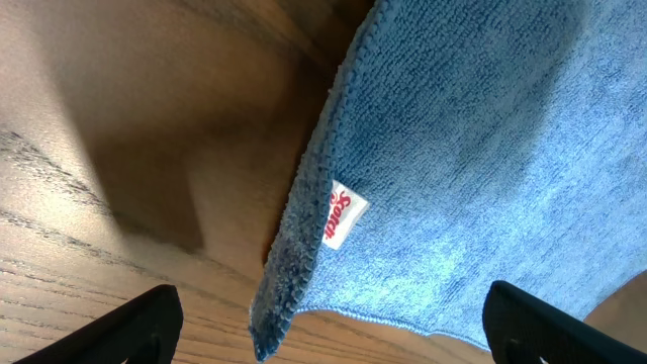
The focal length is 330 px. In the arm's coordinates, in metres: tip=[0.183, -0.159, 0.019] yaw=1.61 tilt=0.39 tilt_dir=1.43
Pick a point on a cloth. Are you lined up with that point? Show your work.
Cloth: pixel (479, 132)
Where the gripper would land: (292, 237)
Offset right in the image ≈ 0.074 m
Offset up in the image ≈ 0.031 m
Image right, in the arm's axes = (cos(yaw), sin(yaw)) = (cos(1.61), sin(1.61)) = (-0.039, 0.999)
Image up, in the arm's axes = (-sin(yaw), cos(yaw)) = (-0.999, -0.039)
Move = offset right * image right + offset up * image up = 0.074 * (-0.039, 0.999) + 0.031 * (-0.999, -0.039) = (-0.034, 0.073) m
Goal = tip + move = (0.183, -0.159) + (-0.034, 0.073) = (0.149, -0.086) m
Length of the move = sqrt((-0.034)^2 + 0.073^2) = 0.081 m
Lined up (within 0.02 m)? 0.081 >= 0.02, so no
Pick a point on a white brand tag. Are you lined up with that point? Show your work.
White brand tag: pixel (349, 205)
Where the gripper would land: (292, 237)
Offset right in the image ≈ 0.019 m
Offset up in the image ≈ 0.014 m
Image right, in the arm's axes = (cos(yaw), sin(yaw)) = (cos(1.61), sin(1.61)) = (-0.039, 0.999)
Image up, in the arm's axes = (-sin(yaw), cos(yaw)) = (-0.999, -0.039)
Move = offset right * image right + offset up * image up = 0.019 * (-0.039, 0.999) + 0.014 * (-0.999, -0.039) = (-0.015, 0.018) m
Goal = tip + move = (0.183, -0.159) + (-0.015, 0.018) = (0.168, -0.141) m
Length of the move = sqrt((-0.015)^2 + 0.018^2) = 0.023 m
Lined up (within 0.02 m)? 0.023 >= 0.02, so no
